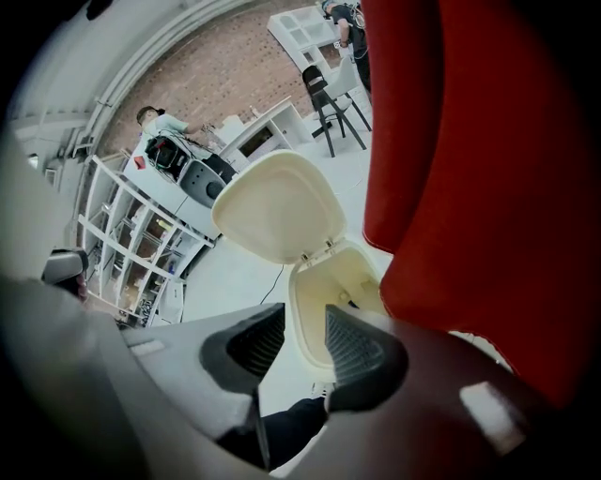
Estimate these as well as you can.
estimated depth of point (192, 251) (feet):
5.9
camera proximity point (282, 162) vs point (271, 125):
point (282, 162)
point (225, 223) z-depth (feet):
0.7
point (337, 270) vs point (204, 269) farther:
point (204, 269)
point (327, 162) observed depth (feet):
4.5
spatial distance point (204, 269) to point (282, 162) (feet):
6.8
point (271, 125) / point (225, 223) distance (feet):
6.1
